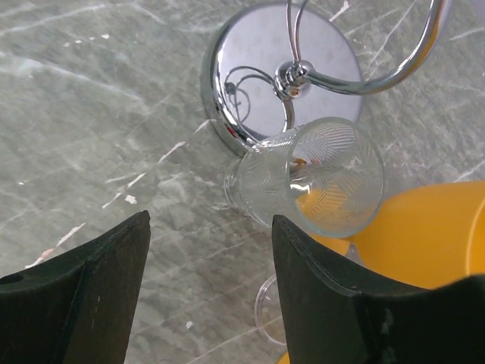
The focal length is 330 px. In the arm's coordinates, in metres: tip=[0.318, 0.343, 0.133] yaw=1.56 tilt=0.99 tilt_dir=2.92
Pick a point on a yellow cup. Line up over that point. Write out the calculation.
Yellow cup: pixel (449, 231)
Going straight down, the gripper lands at: (170, 216)
Gap right in the image ~ 0.107 m
Gap up in the image ~ -0.005 m
Image right, in the arm's axes = (cos(yaw), sin(yaw)) = (cos(1.56), sin(1.56)) = (0.011, 1.000)
Image up, in the arm's axes = (-sin(yaw), cos(yaw)) = (-1.000, 0.011)
Move = gap right * image right + gap up * image up = 0.107 * (0.011, 1.000) + (-0.005) * (-1.000, 0.011) = (0.006, 0.107) m
Goal = tip + move = (0.318, 0.343) + (0.006, 0.107) = (0.324, 0.450) m
Distance to move = sqrt(0.006**2 + 0.107**2) = 0.107 m
Lined up already (within 0.02 m)? 0.107 >= 0.02, so no
